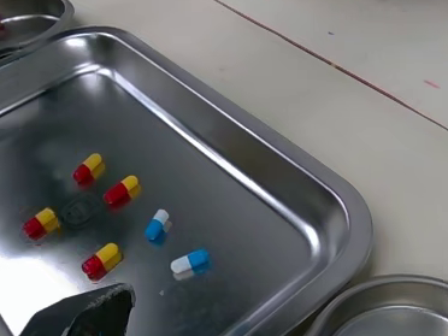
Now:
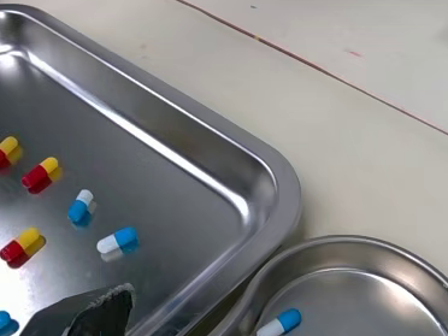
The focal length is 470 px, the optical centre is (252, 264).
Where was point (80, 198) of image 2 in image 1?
[156, 217]
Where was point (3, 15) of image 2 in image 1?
[94, 36]
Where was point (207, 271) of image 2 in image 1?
[275, 298]
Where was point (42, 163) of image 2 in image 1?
[123, 180]
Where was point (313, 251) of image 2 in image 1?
[382, 288]
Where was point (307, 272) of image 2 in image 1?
[374, 308]
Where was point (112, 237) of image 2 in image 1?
[185, 258]
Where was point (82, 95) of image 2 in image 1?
[163, 116]
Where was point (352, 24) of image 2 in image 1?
[431, 54]
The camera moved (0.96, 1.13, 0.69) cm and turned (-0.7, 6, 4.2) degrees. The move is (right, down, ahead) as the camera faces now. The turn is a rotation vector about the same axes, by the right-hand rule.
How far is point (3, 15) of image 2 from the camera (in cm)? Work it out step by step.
Same point in image 1: (94, 36)
Lens distortion: too large to triangulate
Estimated depth ≈ 33.6 cm
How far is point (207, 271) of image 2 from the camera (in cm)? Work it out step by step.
Same point in image 1: (275, 298)
Lens distortion: small
Without the rotation = (275, 298) rotated by (0.7, -6, -4.2) degrees = (228, 292)
Parallax in x = 228 - 207 = 21 px
Pixels from centre = 228 - 252 = -24 px
Depth = (focal length * move right - pixels from centre * move ahead) / parallax = (470 * 0.96 - (-24) * 0.69) / 21 = (451.2 - (-16.56)) / 21 = 467.76 / 21 = 22.3 cm
